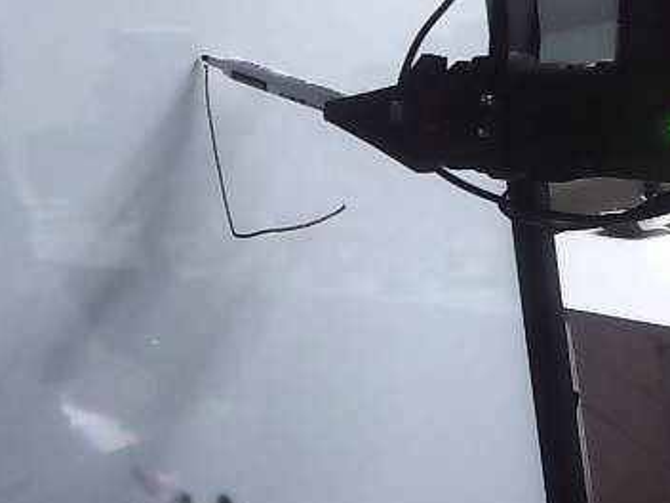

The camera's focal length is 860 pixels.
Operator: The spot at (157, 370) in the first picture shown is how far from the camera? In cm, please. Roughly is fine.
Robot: 53 cm
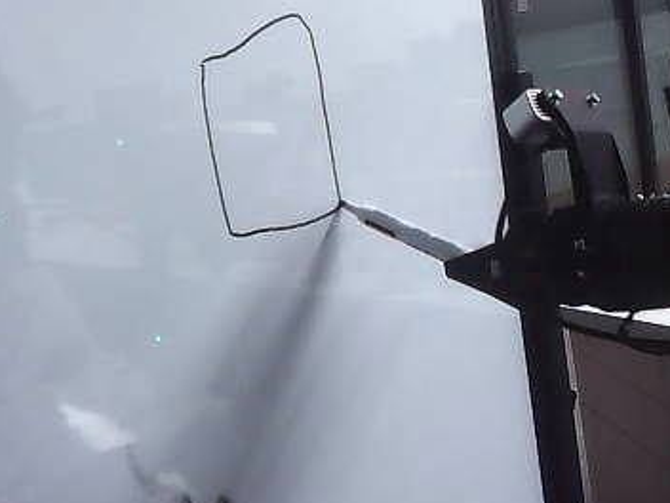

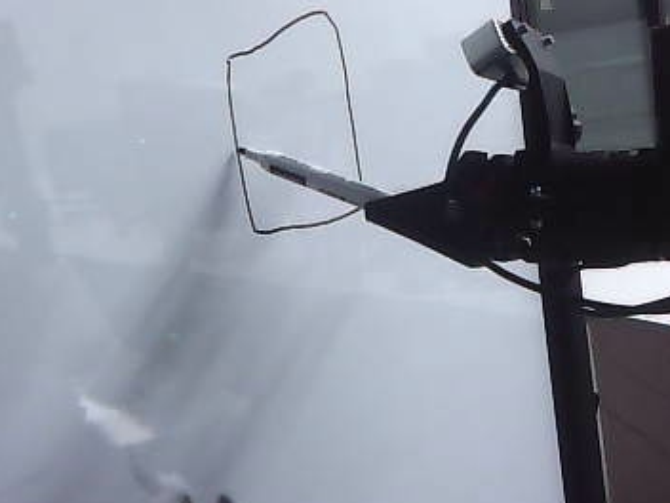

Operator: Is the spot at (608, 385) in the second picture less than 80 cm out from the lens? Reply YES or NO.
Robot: NO
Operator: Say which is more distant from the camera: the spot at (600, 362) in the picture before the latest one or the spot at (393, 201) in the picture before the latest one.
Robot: the spot at (600, 362) in the picture before the latest one
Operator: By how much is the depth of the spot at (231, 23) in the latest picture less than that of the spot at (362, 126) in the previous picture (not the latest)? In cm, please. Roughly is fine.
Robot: 10 cm
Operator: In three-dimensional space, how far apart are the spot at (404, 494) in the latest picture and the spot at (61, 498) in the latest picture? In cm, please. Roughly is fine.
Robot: 28 cm
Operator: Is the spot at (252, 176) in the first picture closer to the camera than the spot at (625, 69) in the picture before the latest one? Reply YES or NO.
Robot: YES
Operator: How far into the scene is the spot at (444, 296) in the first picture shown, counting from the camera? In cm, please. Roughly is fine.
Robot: 70 cm
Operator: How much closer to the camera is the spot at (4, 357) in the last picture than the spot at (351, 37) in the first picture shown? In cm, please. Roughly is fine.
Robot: 15 cm
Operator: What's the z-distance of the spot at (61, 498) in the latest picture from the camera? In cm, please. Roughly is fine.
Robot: 49 cm
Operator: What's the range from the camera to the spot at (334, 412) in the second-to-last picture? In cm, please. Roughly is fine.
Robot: 64 cm
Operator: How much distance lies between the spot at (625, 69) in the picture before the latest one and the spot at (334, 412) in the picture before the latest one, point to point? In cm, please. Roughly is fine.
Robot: 359 cm
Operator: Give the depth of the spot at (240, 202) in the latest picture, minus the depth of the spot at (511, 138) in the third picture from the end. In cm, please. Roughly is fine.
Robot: 13 cm
